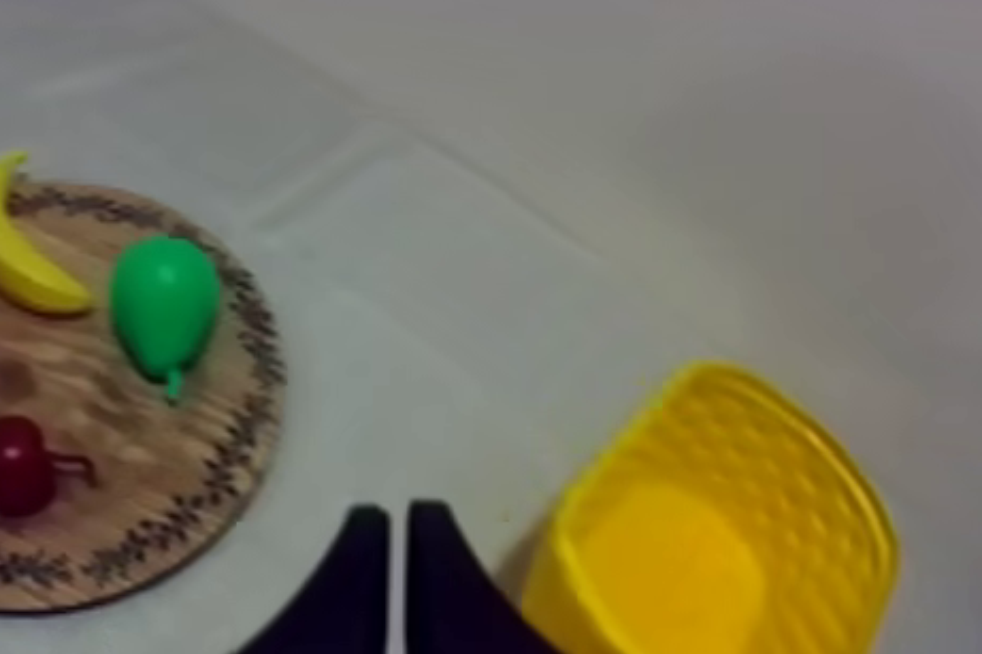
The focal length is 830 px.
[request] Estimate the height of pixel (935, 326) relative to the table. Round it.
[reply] Approximately 13 cm.
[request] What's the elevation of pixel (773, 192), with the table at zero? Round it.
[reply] Approximately 12 cm.
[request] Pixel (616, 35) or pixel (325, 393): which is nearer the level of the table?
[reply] Pixel (325, 393).
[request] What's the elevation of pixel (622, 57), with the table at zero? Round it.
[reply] Approximately 14 cm.
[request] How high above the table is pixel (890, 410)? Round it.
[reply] Approximately 5 cm.
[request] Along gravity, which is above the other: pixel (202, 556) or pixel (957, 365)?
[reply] Pixel (957, 365).
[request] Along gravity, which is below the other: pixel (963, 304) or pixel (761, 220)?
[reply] Pixel (761, 220).
